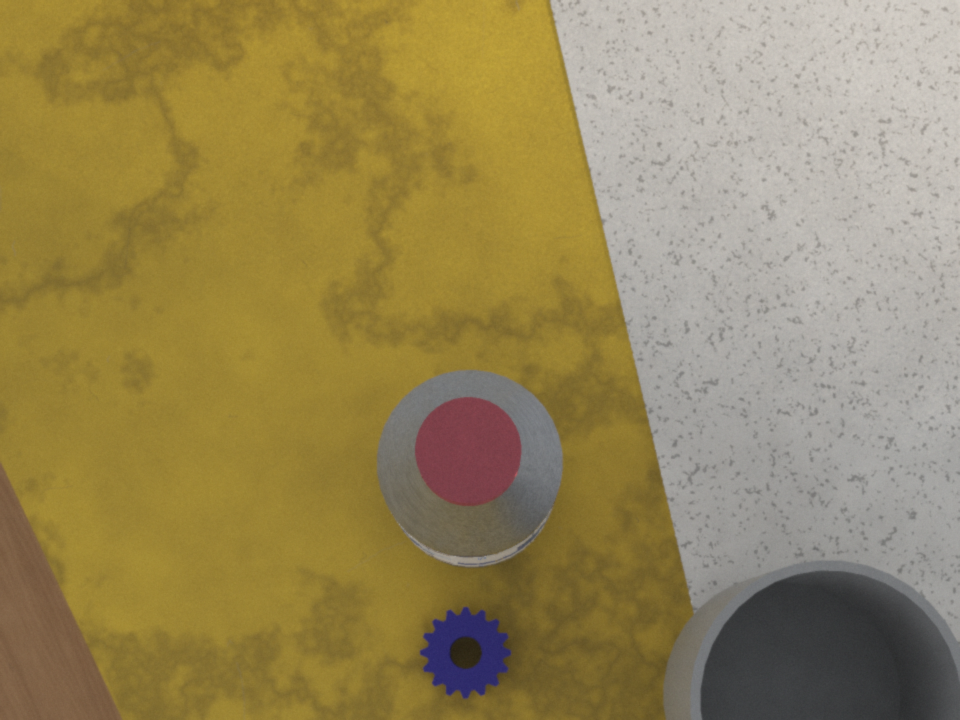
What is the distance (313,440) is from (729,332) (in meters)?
0.146

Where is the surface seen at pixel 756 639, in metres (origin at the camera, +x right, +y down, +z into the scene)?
(0.092, 0.093, 0.804)

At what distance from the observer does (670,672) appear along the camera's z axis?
2.576 ft

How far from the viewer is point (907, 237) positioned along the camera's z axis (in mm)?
825

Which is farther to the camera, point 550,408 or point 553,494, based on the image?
point 550,408

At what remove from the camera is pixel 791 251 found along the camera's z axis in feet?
2.704

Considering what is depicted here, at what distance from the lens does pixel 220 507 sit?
0.816 m

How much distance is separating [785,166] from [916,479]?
0.379 feet

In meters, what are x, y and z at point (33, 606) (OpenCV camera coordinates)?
(-0.298, 0.165, 1.614)

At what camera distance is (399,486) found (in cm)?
71.0

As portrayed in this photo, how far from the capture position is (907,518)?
2.666 feet

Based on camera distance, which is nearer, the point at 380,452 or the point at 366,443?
the point at 380,452

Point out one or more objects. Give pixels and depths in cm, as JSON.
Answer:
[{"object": "bottle", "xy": [470, 467], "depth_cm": 67.8}]

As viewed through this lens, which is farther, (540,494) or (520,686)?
(520,686)

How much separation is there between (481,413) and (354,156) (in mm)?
178

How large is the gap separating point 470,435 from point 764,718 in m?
0.183

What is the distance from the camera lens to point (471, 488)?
67.8cm

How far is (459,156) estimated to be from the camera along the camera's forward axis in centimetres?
83.0
